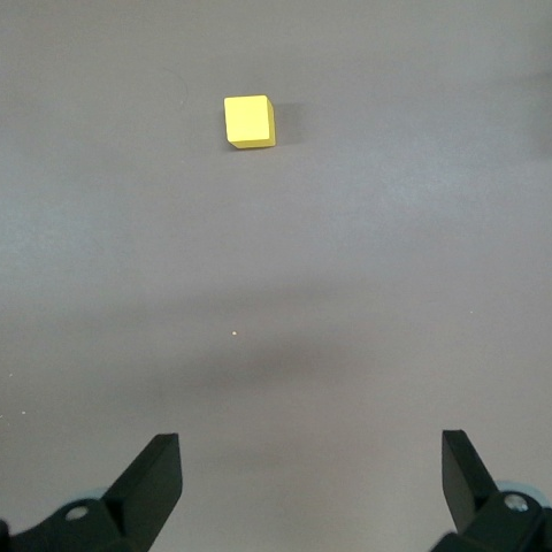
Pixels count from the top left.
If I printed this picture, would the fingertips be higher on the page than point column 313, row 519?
yes
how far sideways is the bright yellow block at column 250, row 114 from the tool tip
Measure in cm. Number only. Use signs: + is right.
-8.8
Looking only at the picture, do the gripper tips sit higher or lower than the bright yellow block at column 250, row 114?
lower
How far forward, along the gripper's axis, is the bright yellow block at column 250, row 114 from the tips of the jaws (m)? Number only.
0.360
